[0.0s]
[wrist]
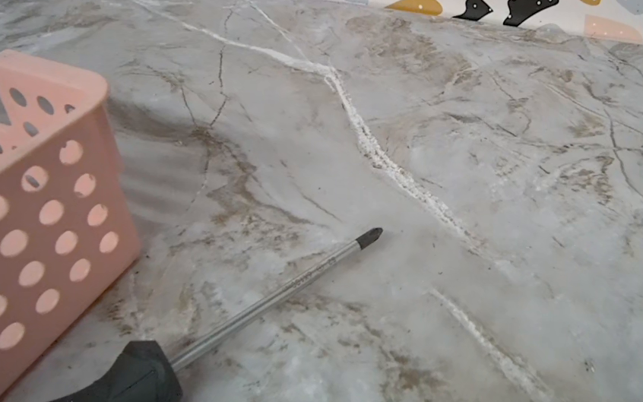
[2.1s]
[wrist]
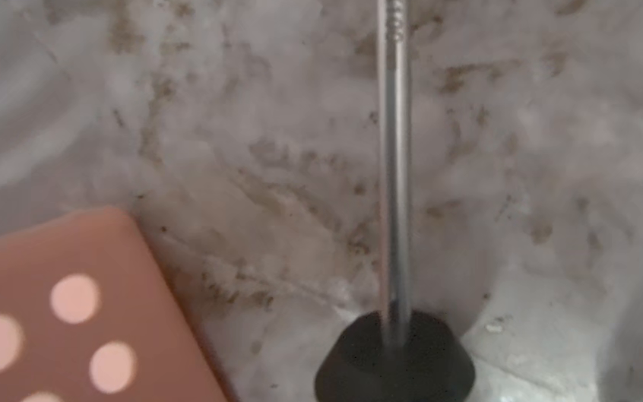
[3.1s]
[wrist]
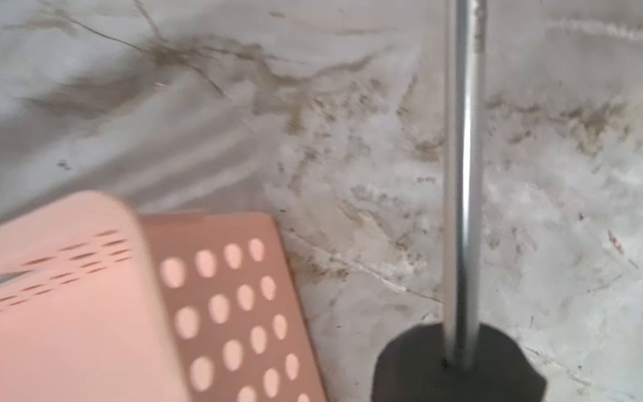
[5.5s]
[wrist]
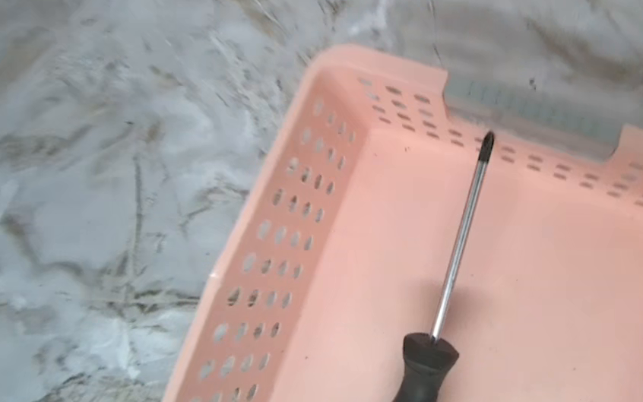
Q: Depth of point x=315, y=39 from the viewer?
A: ~13.4 inches.
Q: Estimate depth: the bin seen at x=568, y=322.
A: ~10.1 inches.
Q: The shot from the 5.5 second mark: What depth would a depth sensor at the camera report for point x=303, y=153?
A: ~10.2 inches.
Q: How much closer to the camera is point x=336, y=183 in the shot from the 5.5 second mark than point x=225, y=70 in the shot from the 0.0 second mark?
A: 4.0 inches.
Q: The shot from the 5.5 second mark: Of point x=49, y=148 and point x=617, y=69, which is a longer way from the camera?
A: Point x=49, y=148.
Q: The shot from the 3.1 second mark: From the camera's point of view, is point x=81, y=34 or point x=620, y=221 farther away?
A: Point x=81, y=34.
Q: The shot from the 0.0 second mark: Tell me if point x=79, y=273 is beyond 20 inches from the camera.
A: No.
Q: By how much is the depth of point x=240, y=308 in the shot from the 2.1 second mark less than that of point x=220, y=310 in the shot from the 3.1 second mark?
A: 2.1 inches.
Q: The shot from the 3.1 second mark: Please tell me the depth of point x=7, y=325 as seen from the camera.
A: ~12.1 inches.
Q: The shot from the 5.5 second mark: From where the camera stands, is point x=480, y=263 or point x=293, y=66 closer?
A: Point x=480, y=263.
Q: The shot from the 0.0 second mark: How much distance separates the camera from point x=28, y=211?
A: ~8.5 inches.
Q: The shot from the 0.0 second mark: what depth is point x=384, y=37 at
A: ~16.3 inches.
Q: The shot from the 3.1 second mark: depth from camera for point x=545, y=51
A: ~7.3 inches.
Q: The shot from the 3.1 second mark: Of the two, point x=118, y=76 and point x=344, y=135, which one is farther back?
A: Point x=118, y=76.
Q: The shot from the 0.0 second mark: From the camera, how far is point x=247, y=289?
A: ~10.2 inches.
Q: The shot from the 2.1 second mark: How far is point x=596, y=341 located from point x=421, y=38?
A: ~2.6 inches.
